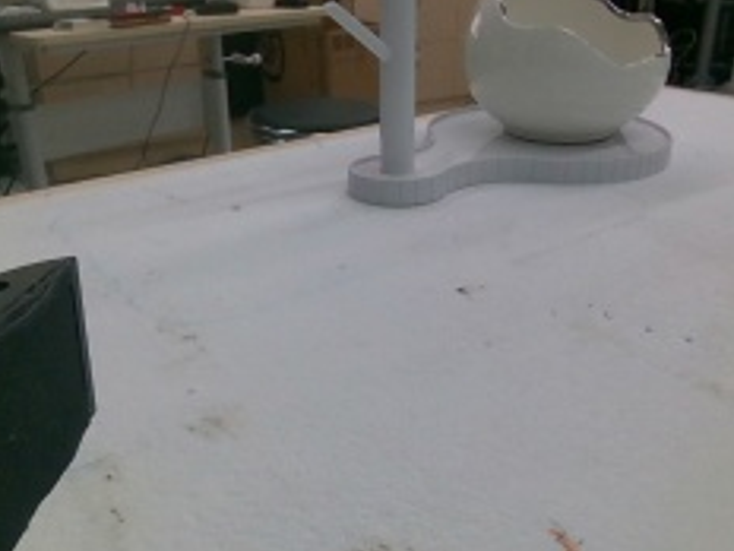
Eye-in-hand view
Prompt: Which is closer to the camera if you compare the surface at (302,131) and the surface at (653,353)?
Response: The surface at (653,353).

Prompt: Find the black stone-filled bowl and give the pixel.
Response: I can't spot any black stone-filled bowl.

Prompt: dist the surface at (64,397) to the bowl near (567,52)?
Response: Approximately 393 millimeters.

